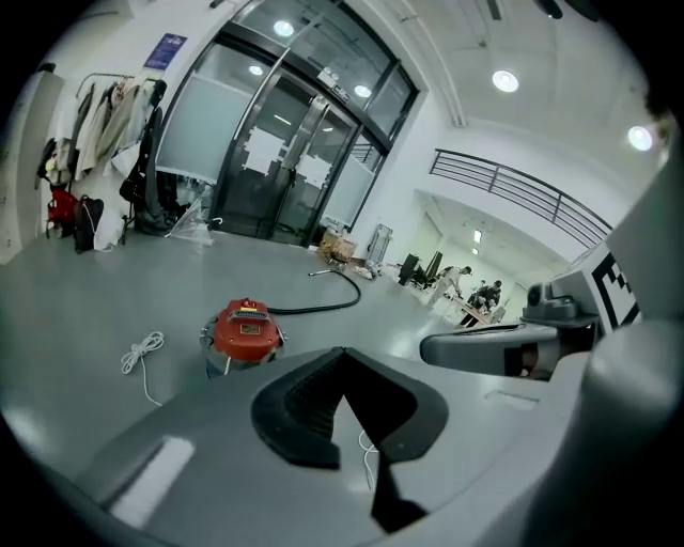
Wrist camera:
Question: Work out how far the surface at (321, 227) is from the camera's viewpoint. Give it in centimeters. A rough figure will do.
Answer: 311 cm

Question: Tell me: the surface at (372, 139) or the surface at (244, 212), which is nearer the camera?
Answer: The surface at (244, 212)

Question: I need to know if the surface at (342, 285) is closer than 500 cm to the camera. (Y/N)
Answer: Y

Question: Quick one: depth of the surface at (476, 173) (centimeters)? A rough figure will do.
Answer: 283 cm

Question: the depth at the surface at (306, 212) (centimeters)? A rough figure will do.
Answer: 272 cm

